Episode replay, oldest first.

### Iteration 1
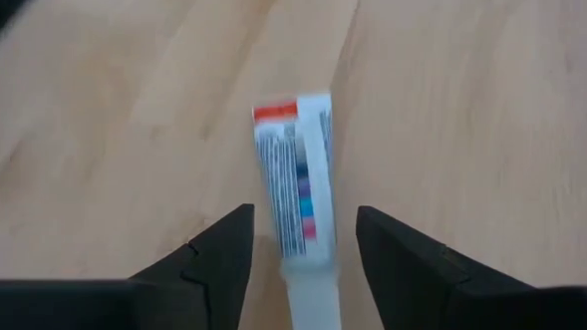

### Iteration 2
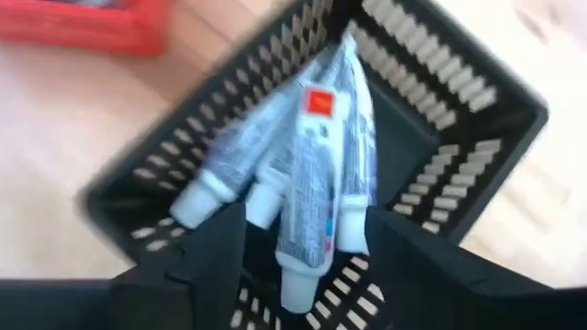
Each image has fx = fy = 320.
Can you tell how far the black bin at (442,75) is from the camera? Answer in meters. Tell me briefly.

About 0.159 m.

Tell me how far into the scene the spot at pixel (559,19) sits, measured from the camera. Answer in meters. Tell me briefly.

Approximately 0.217 m.

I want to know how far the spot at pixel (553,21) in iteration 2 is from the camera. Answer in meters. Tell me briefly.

I'd say 0.216 m.

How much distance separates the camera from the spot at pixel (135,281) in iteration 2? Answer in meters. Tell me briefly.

Depth: 0.056 m.

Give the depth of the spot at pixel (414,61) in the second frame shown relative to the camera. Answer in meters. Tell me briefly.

Depth: 0.161 m.

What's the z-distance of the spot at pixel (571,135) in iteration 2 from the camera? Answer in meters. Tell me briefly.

The depth is 0.205 m.

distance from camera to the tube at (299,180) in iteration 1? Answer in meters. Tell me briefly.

Its depth is about 0.123 m.

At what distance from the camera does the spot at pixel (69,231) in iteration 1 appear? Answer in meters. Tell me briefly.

It's 0.135 m away.

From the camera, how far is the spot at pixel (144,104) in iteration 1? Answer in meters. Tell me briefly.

I'd estimate 0.159 m.

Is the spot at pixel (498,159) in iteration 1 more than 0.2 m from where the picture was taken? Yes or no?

no

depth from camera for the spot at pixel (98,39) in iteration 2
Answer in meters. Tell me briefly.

Depth: 0.133 m.

